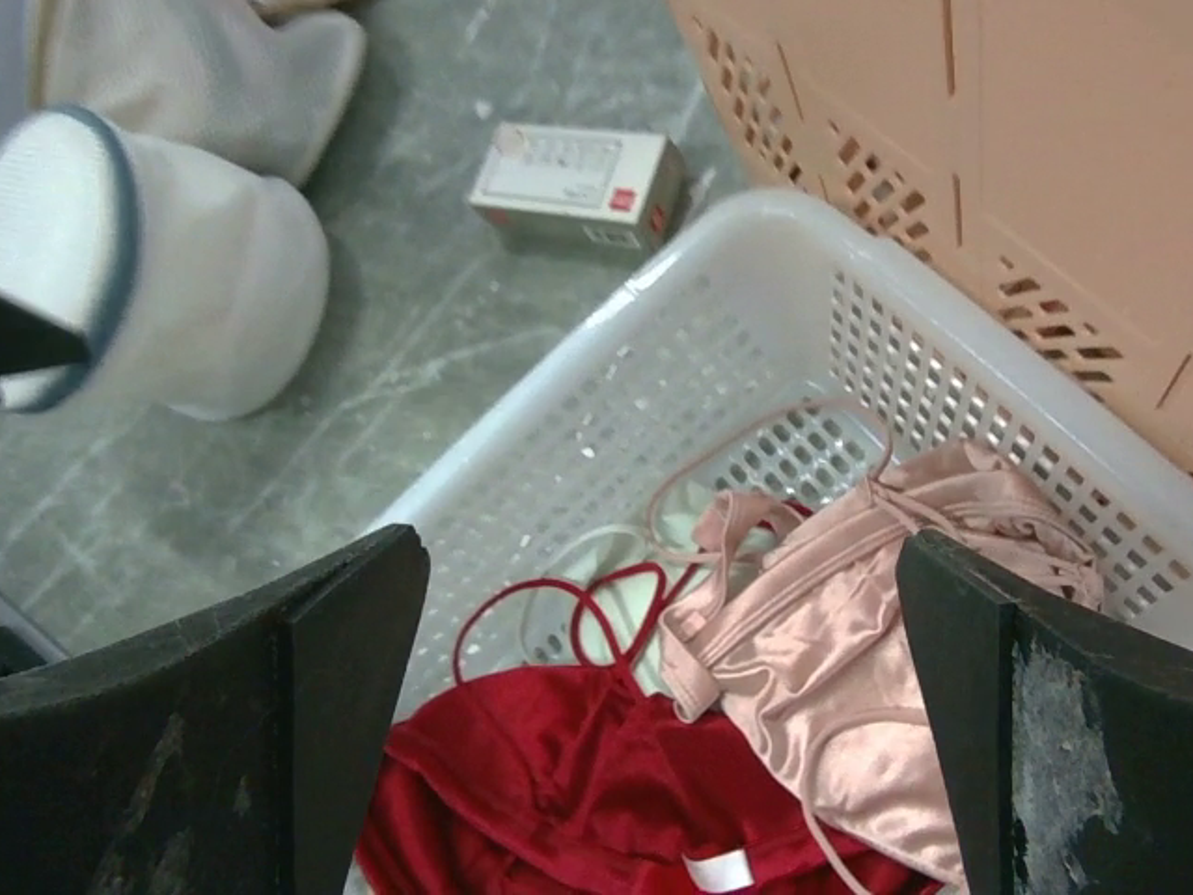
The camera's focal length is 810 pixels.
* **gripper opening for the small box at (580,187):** 6.4 cm
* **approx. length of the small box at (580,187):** 11.8 cm
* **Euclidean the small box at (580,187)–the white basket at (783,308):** 15.4 cm
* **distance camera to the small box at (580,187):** 44.0 cm
